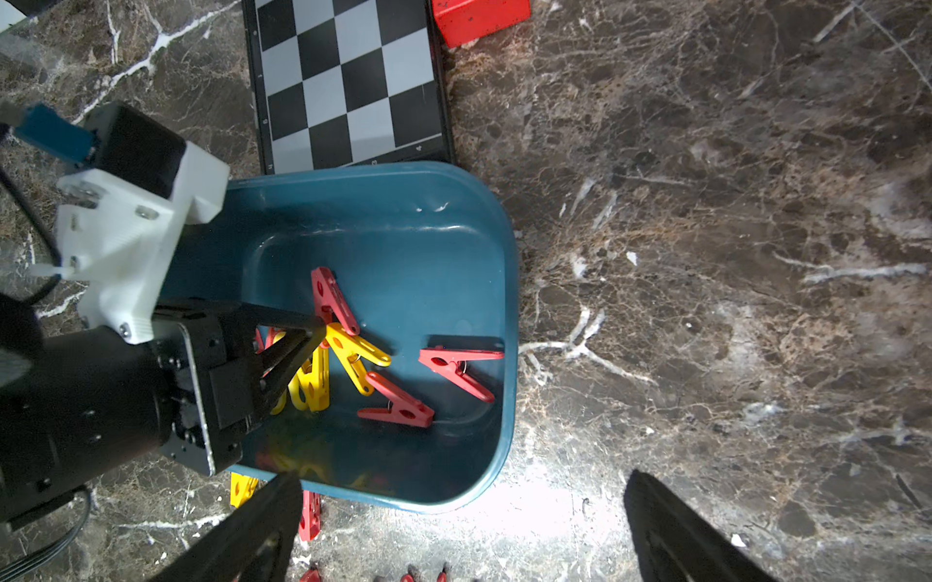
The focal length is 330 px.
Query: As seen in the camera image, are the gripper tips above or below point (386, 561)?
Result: Above
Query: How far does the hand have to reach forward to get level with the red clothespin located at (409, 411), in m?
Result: Around 0.104 meters
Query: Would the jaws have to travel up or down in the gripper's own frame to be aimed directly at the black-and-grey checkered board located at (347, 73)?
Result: Up
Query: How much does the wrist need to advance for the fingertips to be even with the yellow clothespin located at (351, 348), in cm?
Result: Around 13.1 centimeters
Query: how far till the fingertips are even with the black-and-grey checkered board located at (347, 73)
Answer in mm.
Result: Around 197 millimeters
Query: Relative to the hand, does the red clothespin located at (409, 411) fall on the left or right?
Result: Left
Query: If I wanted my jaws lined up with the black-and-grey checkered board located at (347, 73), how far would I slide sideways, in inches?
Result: Left 3.1 inches
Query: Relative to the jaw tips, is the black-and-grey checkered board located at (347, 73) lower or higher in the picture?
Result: Higher
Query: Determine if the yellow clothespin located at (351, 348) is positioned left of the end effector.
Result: Yes
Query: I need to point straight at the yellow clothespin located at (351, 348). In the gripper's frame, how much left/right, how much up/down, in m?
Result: Left 0.080 meters, then down 0.046 meters
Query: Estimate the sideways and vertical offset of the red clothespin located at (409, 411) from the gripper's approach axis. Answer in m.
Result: Left 0.036 meters, then down 0.075 meters
